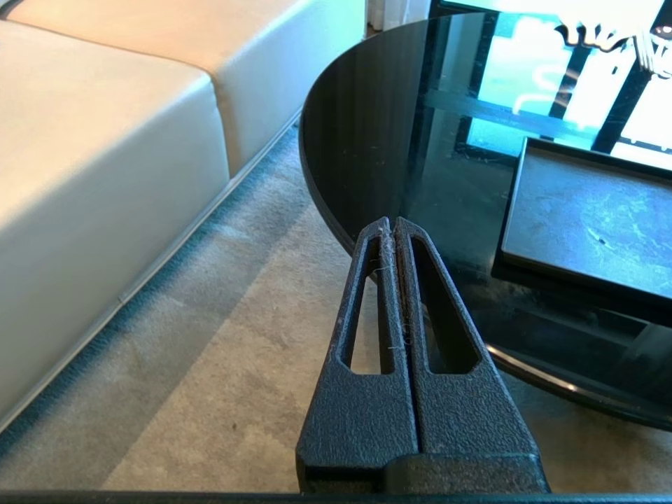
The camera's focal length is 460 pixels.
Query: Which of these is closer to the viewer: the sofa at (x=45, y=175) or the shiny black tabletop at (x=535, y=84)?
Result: The sofa
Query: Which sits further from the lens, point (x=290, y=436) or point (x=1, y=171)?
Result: Point (x=290, y=436)
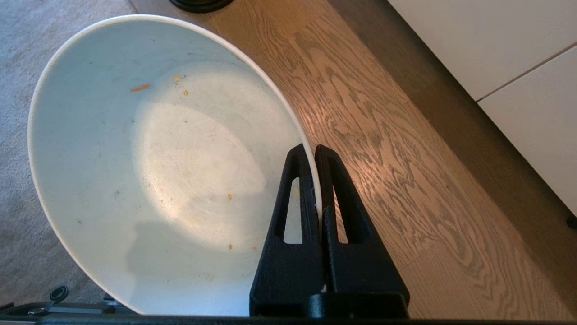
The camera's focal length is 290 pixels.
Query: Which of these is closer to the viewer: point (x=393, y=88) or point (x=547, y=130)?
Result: Point (x=547, y=130)
